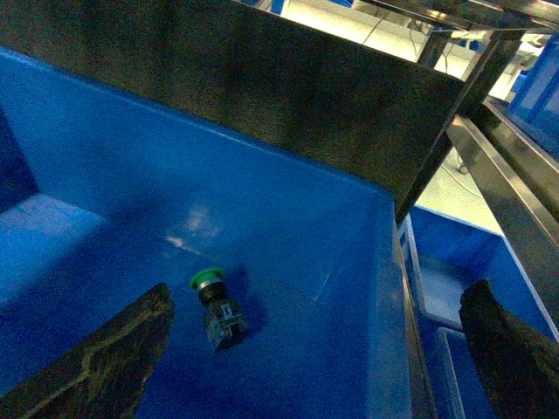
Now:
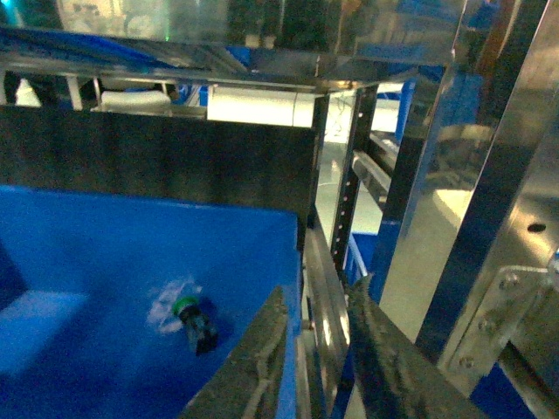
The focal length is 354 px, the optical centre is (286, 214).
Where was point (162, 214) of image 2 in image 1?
[213, 147]
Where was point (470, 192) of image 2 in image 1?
out of view
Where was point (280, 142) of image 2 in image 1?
[405, 88]
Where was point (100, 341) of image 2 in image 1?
[105, 283]
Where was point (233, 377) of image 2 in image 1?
on the gripper
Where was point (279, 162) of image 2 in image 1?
[393, 117]
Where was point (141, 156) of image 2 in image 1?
[202, 58]
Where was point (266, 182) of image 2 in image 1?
[364, 141]
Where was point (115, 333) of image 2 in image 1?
[126, 278]
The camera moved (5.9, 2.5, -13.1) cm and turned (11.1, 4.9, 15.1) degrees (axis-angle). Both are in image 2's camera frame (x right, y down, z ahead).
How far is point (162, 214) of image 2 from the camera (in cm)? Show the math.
Match in image 1: (213, 147)
Lens distortion: small
With the camera's turn undone = (213, 147) rotated by (-11.1, -4.9, -15.1) degrees = (176, 240)
Disparity in y = 240 - 214 = 26 px
Pixels from centre = 240 - 214 = 26 px
Depth = (focal length · move down - pixels from centre · move ahead) / disparity = (354 · 2.5 - 26 · (-13.1)) / 26 = (885 - (-340.6)) / 26 = 1225.6 / 26 = 47.1 cm
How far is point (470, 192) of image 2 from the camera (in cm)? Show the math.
Match in image 1: out of view, so can't triangulate
Estimated depth ≈ 19.4 cm
